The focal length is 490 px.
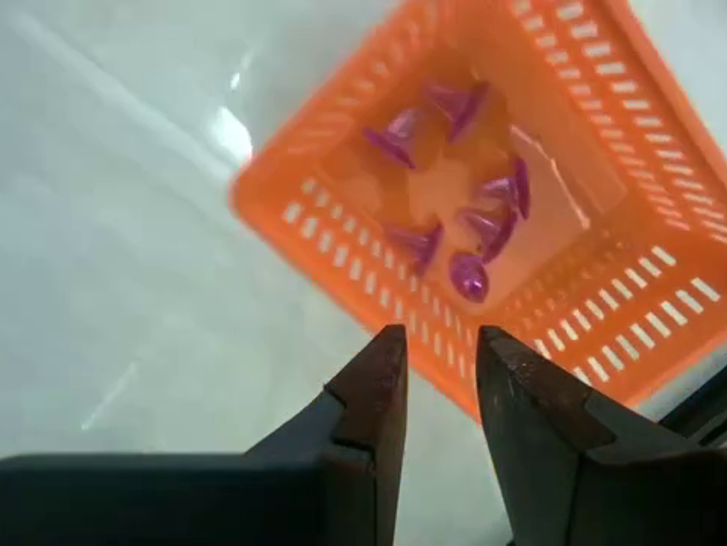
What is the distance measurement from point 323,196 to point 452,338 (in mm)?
74

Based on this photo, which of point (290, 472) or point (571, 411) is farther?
point (571, 411)

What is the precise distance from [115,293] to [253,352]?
62 millimetres

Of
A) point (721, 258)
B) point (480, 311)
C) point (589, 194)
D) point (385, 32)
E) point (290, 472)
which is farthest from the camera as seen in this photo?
point (480, 311)

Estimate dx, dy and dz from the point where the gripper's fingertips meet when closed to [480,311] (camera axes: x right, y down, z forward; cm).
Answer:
(3.3, -0.1, 10.9)

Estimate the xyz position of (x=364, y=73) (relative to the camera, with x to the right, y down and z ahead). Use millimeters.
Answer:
(0, -55, 136)

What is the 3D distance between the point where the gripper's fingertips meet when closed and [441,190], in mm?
101

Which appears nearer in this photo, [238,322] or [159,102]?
[159,102]

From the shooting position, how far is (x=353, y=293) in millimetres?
159

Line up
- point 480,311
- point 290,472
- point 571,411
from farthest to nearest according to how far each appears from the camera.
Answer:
point 480,311 → point 571,411 → point 290,472

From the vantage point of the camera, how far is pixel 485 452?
0.254m

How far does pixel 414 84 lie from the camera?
7.00 inches

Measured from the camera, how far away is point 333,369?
9.10 inches

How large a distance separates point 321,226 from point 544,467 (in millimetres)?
117

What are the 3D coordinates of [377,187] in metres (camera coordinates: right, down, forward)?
(0.006, -0.034, 0.193)

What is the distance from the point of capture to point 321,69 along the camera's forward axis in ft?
0.588

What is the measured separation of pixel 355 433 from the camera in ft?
0.205

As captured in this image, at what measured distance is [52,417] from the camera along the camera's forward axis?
240 millimetres

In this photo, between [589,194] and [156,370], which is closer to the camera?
[589,194]

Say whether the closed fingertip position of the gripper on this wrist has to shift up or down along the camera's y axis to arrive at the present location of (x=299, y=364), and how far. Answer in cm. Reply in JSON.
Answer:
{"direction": "down", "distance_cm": 2.4}

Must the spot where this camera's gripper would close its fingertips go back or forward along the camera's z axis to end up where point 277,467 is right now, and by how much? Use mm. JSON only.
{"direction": "back", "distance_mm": 72}

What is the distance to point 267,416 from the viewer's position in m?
0.242

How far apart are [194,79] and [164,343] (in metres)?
0.113

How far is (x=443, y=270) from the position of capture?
0.208 metres

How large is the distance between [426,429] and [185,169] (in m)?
0.164

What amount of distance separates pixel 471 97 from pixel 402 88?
26 mm

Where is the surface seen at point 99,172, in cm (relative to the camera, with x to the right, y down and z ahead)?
(-10.0, -3.8, 19.5)
